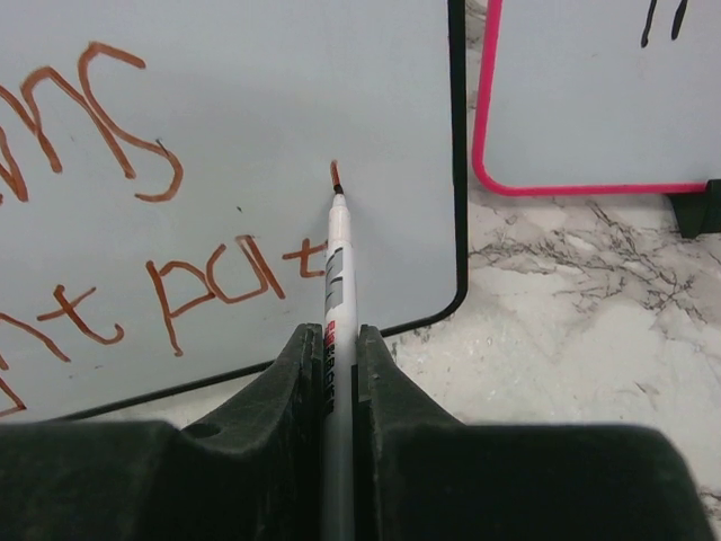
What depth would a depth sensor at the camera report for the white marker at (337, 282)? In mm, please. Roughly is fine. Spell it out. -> One hundred fifty-four millimetres
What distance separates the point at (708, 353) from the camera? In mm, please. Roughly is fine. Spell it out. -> Two hundred eighty-four millimetres
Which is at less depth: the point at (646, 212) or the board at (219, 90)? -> The board at (219, 90)
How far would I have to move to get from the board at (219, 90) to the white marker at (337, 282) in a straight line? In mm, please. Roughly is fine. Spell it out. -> Seventy-two millimetres
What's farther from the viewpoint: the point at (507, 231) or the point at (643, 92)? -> The point at (507, 231)
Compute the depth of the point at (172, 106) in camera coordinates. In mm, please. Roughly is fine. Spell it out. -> One hundred fifty-six millimetres
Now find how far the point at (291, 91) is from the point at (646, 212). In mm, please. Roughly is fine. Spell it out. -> Two hundred forty-five millimetres
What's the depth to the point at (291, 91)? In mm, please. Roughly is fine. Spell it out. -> One hundred sixty-one millimetres
